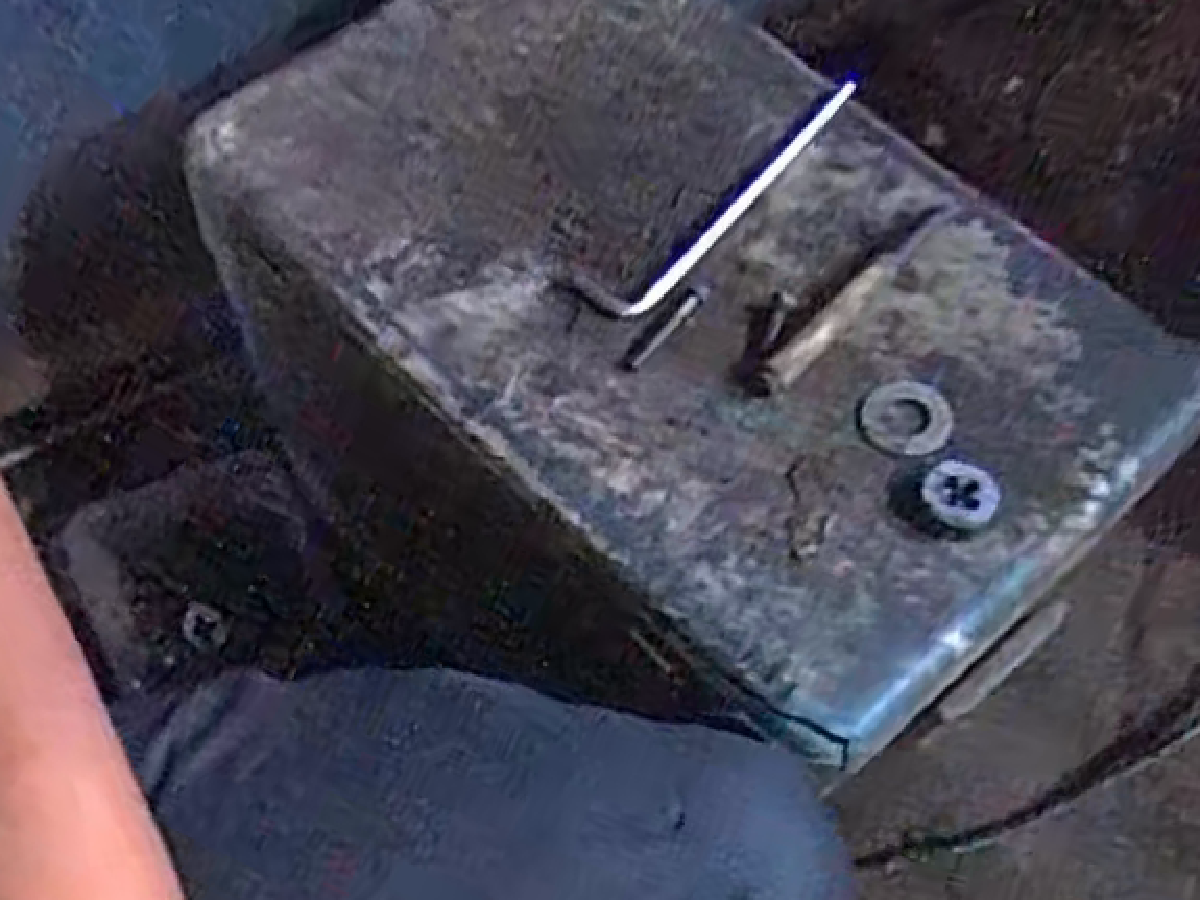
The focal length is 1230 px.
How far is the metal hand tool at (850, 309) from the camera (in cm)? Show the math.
Opposite edges: (757, 390), (948, 207)
Actual size across the line of sight ≈ 13.5 cm
Size in the image = √((948 - 757)² + (390 - 207)²) = 265 px
Depth = focal length · actual size / size in the image = 1230 · 13.5 / 265 = 62.7 cm
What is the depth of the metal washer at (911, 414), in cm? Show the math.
Opposite edges: (855, 418), (954, 418)
Actual size across the line of sight ≈ 4.9 cm
Size in the image = 954 - 855 = 99 px
Depth = focal length · actual size / size in the image = 1230 · 4.9 / 99 = 60.9 cm
